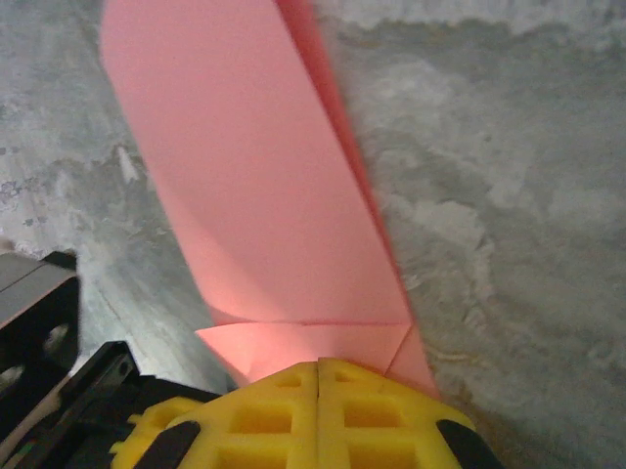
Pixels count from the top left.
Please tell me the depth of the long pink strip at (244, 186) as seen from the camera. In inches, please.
Approx. 4.1 in.

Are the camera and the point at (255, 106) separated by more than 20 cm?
Nope.

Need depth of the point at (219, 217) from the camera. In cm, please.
Approx. 12.0 cm.

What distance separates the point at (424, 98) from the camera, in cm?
Approx. 6.0 cm.

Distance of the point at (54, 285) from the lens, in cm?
Approx. 11.0 cm.

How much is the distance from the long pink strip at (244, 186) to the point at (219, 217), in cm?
Approx. 2.1 cm.

